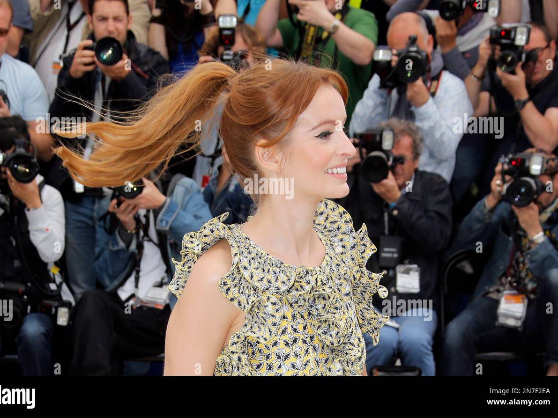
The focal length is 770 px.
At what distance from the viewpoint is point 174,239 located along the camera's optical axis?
4024 mm

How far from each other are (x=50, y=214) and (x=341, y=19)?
209 cm

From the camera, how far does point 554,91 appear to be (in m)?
4.35

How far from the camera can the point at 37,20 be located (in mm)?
4976

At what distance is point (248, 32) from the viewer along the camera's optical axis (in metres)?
4.57

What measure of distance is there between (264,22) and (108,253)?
1728 millimetres

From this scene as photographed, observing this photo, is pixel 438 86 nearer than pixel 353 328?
No

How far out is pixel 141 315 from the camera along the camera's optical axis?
13.2ft

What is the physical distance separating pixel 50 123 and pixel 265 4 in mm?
1496

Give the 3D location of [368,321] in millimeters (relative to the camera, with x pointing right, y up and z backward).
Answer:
(291, -369, -2512)

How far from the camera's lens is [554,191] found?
13.6ft

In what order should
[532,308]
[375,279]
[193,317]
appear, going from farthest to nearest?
[532,308] → [375,279] → [193,317]

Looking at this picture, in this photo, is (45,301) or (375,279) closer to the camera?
(375,279)

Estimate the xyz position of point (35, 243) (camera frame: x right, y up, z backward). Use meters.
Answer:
(-1.32, -0.18, -4.13)

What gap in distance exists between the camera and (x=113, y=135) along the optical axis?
235 centimetres

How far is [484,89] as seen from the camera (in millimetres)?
4571

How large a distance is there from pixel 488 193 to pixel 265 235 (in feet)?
8.29

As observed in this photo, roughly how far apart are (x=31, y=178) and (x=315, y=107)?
232cm

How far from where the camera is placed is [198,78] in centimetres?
225

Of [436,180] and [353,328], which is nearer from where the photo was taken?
[353,328]

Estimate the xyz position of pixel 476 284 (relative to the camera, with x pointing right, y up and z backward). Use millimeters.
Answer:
(1122, -432, -4386)

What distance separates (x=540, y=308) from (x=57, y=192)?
8.71 feet

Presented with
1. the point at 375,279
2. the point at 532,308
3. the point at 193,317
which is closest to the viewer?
the point at 193,317
